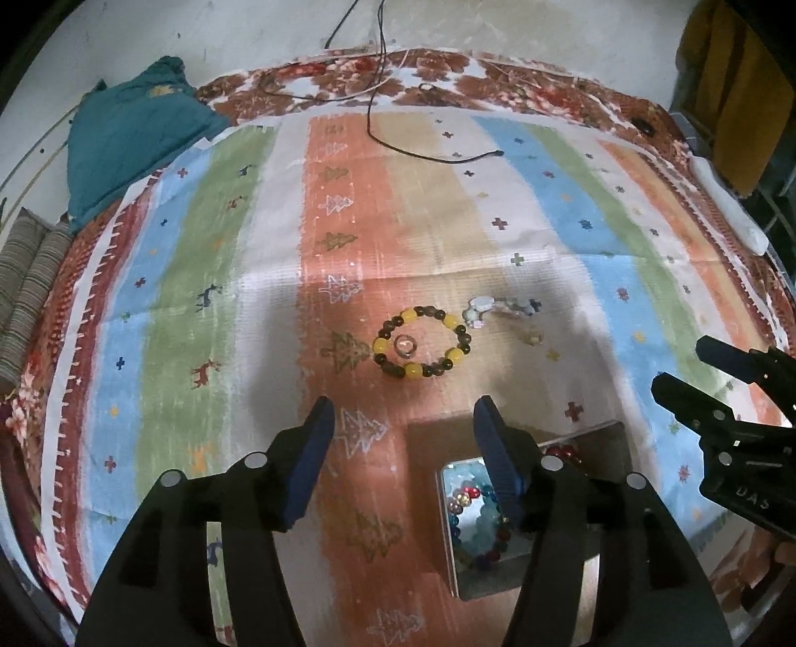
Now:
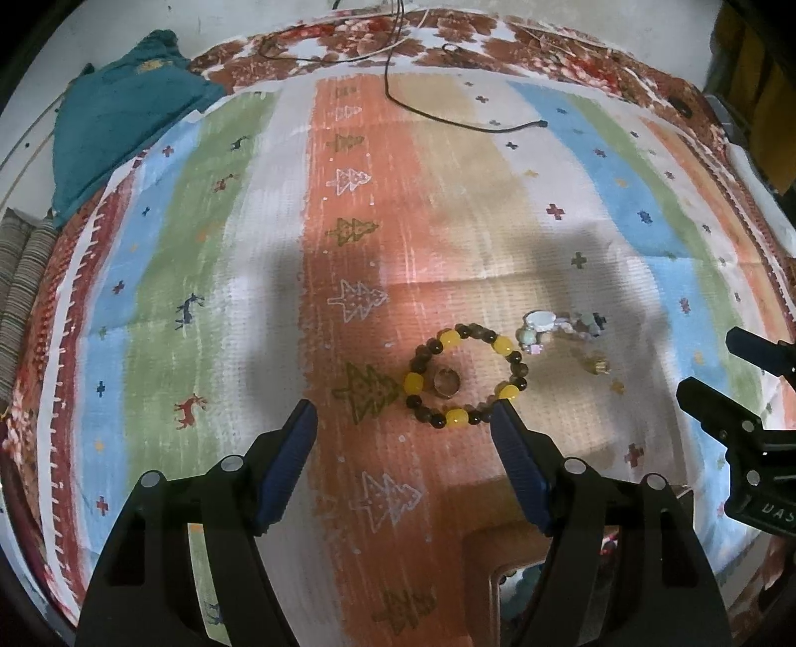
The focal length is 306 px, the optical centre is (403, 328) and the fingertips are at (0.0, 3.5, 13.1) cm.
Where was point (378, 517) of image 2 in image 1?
[352, 445]
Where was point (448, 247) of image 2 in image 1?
[410, 252]
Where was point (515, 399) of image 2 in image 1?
[461, 360]
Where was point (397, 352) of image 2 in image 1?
[369, 324]
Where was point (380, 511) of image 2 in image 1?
[354, 440]
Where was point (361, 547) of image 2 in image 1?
[338, 470]
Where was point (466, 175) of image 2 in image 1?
[428, 198]
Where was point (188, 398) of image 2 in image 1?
[204, 363]
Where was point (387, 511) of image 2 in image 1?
[359, 440]
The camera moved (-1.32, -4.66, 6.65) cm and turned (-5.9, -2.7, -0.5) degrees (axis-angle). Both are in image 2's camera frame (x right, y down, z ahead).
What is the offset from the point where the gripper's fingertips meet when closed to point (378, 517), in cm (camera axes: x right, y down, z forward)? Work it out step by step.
Match in image 1: (352, 445)
Lens distortion: too large to triangulate
Depth ≈ 15.4 cm
Right of the camera ≈ -1.4 cm
Down from the camera ≈ 11.0 cm
From the fingertips = (right, down, depth) - fingertips = (-1.4, 11.0, 15.4) - (0.0, 3.5, 13.1) = (-1.4, 7.5, 2.3) cm
If I closed now, would that point be between the fingertips? no
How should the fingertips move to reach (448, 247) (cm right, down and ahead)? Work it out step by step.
Match in image 1: (410, 252)
Lens distortion: small
Without the rotation = (410, 252) rotated by (5.9, 2.7, 0.5) degrees = (426, 217)
Disparity in y = 217 - 247 = -30 px
Pixels from centre = 217 - 328 = -111 px
Depth = (focal length · move down - pixels from centre · move ahead) / disparity = (306 · (-4.66) - (-111) · 6.65) / (-30) = (-1425.96 - (-738.15)) / (-30) = -687.81 / (-30) = 22.9 cm
Right of the camera ≈ 3.5 cm
Down from the camera ≈ -6.2 cm
From the fingertips = (right, down, depth) - fingertips = (3.5, -6.2, 22.9) - (0.0, 3.5, 13.1) = (3.5, -9.7, 9.8) cm
If I closed now, would that point be between the fingertips? no
